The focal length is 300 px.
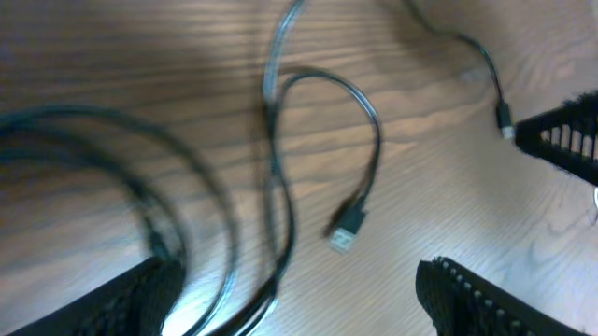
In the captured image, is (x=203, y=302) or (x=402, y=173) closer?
(x=203, y=302)

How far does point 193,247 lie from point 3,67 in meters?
0.11

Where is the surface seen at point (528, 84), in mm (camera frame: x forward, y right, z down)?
(407, 308, -114)

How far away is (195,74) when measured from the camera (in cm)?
16.4

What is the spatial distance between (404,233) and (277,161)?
0.430ft

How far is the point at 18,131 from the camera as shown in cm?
12.2

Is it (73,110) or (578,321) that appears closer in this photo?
(73,110)

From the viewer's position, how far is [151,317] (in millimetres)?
77

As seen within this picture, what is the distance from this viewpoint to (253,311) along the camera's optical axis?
17.3 centimetres

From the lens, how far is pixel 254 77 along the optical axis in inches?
7.21

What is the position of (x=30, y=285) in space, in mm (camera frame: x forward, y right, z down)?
(122, -110, 48)

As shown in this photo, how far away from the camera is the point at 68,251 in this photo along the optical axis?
12.9 cm

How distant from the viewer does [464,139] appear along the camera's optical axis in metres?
0.31

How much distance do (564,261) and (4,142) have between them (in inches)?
24.44

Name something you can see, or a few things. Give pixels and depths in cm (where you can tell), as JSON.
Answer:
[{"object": "small plug", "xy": [505, 119], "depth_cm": 34.3}, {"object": "paler grey cord", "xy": [273, 140]}, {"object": "USB plug", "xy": [344, 231], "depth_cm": 20.0}]

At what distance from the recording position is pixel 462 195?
0.30 meters

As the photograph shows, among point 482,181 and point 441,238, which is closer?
point 441,238

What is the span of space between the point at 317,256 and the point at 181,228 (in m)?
0.09
